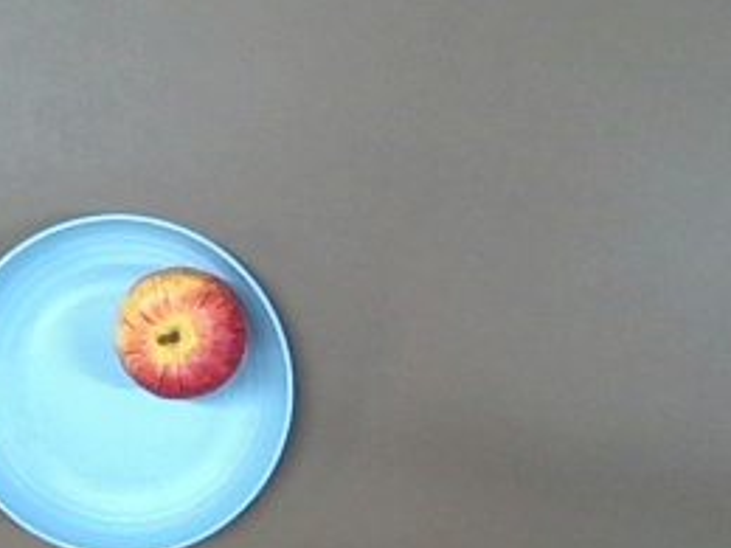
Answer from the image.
what depth is the spot at pixel (397, 7) at
Roughly is fine.
Answer: 648 mm
Estimate how far from the lens the spot at pixel (71, 68) is. Roughly is fine.
Answer: 631 mm
distance from the spot at pixel (425, 293) to the spot at pixel (397, 7)? Roughly is fine.
Answer: 162 mm
Please compute the straight-line distance between the spot at pixel (66, 481) and the spot at pixel (493, 473). Roughly is fine.
Answer: 258 mm
Find the distance between the spot at pixel (425, 293) and the camera. Roughly is fine.
Answer: 654 mm
What's the camera's distance to the spot at pixel (493, 473)? Roughly is fine.
Answer: 661 mm
How far is the spot at pixel (378, 358) from me, looking through this camera? Roughly is fine.
Answer: 652 mm
